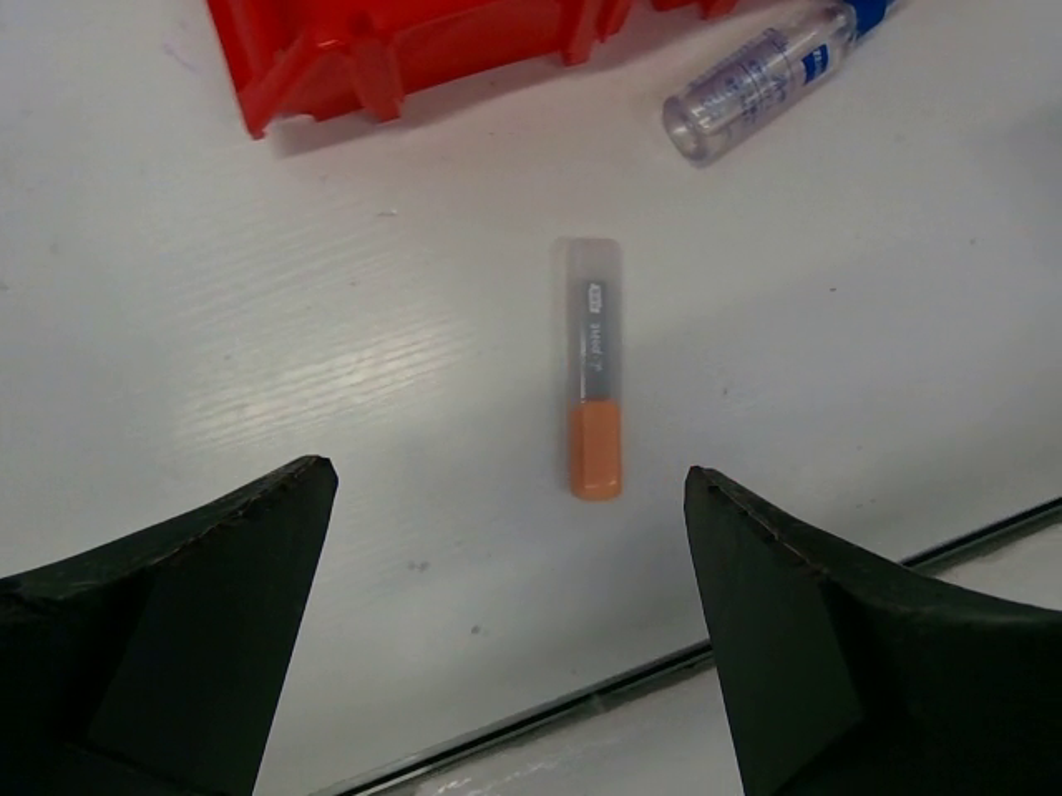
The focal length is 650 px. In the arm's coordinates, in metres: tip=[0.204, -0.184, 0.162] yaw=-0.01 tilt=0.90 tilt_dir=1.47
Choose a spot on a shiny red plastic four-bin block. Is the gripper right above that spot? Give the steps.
Shiny red plastic four-bin block: pixel (322, 58)
Spot straight below the gripper: (482, 444)
Gap right in the image ≈ -0.057 m
Gap up in the image ≈ 0.134 m
Image right, in the arm's axes = (cos(yaw), sin(yaw)) = (cos(-0.01), sin(-0.01)) = (1.000, -0.010)
Image up, in the arm's axes = (-sin(yaw), cos(yaw)) = (0.010, 1.000)
Move = gap right × image right + gap up × image up = -0.057 × (1.000, -0.010) + 0.134 × (0.010, 1.000) = (-0.056, 0.135) m
New position = tip + move = (0.204, -0.184) + (-0.056, 0.135) = (0.148, -0.049) m
Distance to move = √((-0.056)² + 0.135²) = 0.146 m
Lined up (within 0.02 m)? 0.146 ≥ 0.02, so no
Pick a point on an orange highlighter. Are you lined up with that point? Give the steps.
Orange highlighter: pixel (594, 261)
Spot straight below the gripper: (482, 444)
Gap right in the image ≈ 0.051 m
Gap up in the image ≈ 0.085 m
Image right, in the arm's axes = (cos(yaw), sin(yaw)) = (cos(-0.01), sin(-0.01)) = (1.000, -0.010)
Image up, in the arm's axes = (-sin(yaw), cos(yaw)) = (0.010, 1.000)
Move = gap right × image right + gap up × image up = 0.051 × (1.000, -0.010) + 0.085 × (0.010, 1.000) = (0.052, 0.084) m
New position = tip + move = (0.204, -0.184) + (0.052, 0.084) = (0.256, -0.100) m
Distance to move = √(0.052² + 0.084²) = 0.099 m
Lined up (within 0.02 m)? 0.099 ≥ 0.02, so no
